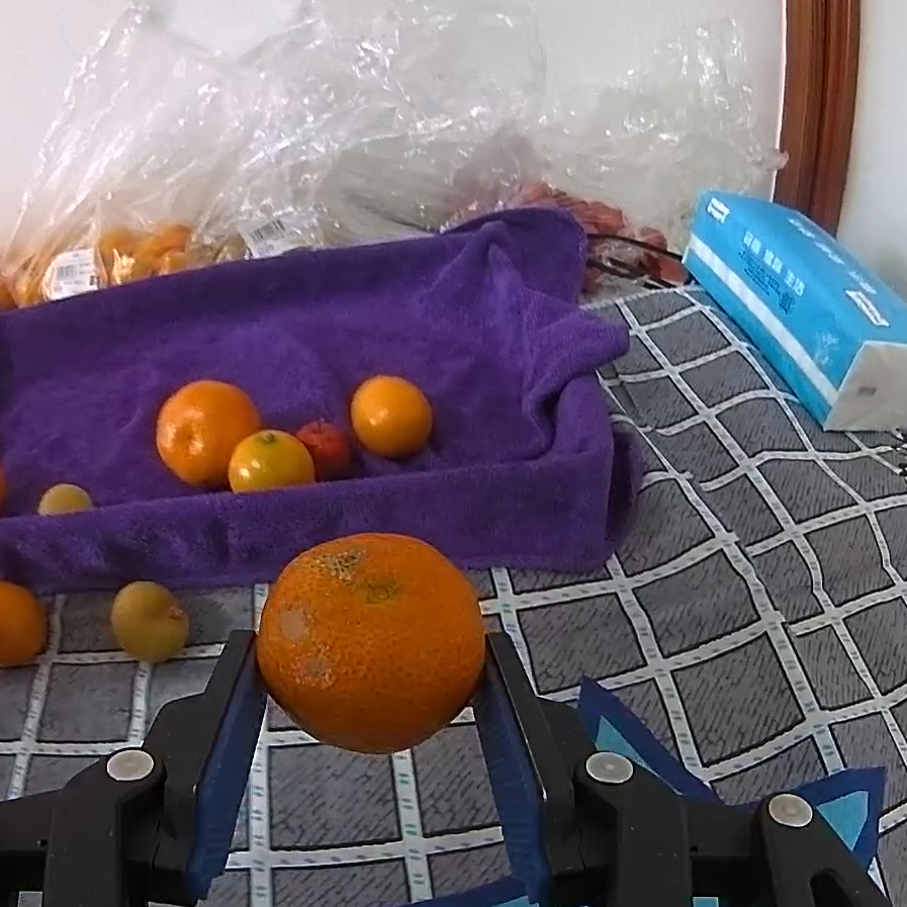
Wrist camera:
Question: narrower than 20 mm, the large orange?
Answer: no

